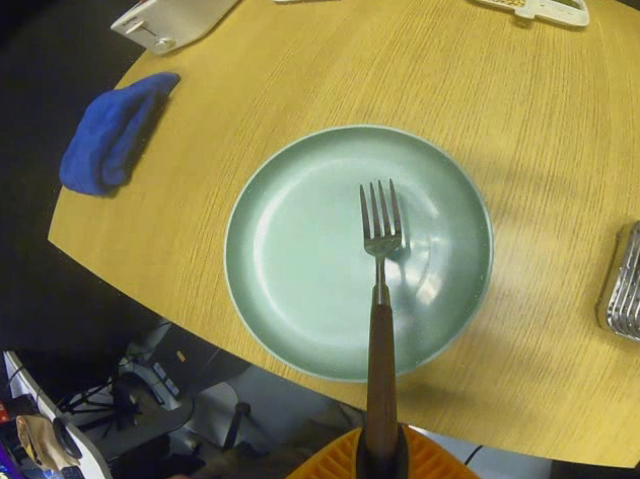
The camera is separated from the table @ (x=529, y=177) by 23cm.
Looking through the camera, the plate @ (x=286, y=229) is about 29cm away.
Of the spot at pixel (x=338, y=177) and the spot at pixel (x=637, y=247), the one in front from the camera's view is the spot at pixel (x=637, y=247).
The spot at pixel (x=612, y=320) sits 16cm from the camera.
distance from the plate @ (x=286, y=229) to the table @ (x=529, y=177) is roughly 21cm
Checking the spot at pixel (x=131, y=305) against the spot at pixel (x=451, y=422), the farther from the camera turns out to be the spot at pixel (x=131, y=305).
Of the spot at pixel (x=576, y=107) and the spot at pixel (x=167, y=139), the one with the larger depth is the spot at pixel (x=167, y=139).
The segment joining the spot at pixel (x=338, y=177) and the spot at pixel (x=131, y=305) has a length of 125cm.
